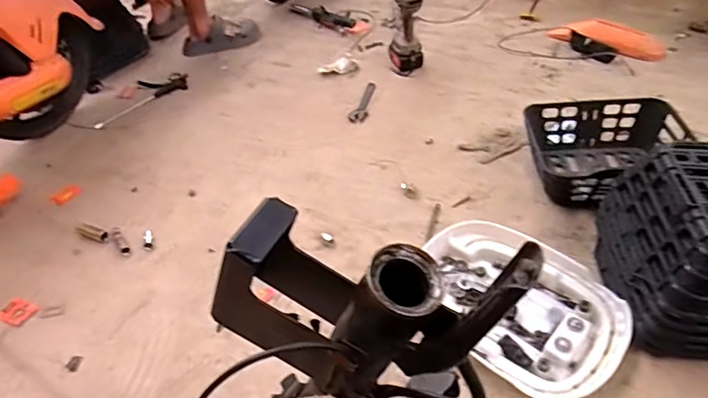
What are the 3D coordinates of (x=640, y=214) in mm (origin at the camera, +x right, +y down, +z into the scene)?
(493, 26, 862)

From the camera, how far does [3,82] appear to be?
1274 millimetres

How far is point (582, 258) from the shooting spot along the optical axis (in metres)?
1.008

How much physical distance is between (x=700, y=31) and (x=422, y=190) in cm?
125.8

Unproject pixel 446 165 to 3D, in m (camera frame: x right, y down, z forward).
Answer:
(0.236, -0.084, 1.281)

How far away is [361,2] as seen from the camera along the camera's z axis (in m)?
2.268

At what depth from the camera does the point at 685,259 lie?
29.59 inches

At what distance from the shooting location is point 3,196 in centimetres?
133.6

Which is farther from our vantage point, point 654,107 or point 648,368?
point 654,107

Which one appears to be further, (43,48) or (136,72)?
(136,72)

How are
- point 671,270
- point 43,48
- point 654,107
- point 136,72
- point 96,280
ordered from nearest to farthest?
point 671,270 < point 96,280 < point 654,107 < point 43,48 < point 136,72

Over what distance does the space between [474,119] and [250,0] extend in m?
1.410

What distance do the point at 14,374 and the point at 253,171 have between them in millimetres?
673

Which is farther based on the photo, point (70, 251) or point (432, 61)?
point (432, 61)

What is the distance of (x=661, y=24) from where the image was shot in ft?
5.813

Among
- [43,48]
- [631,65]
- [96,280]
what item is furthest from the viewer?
[631,65]

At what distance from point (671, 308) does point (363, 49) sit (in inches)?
52.44

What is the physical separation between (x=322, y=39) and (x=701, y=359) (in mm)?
1550

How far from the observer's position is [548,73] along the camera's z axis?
157.8 centimetres

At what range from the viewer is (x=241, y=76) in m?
1.759

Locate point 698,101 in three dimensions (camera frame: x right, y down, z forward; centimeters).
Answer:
(96.2, -27.3, 140.3)

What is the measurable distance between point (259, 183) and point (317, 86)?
514mm

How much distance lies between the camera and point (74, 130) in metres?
1.600
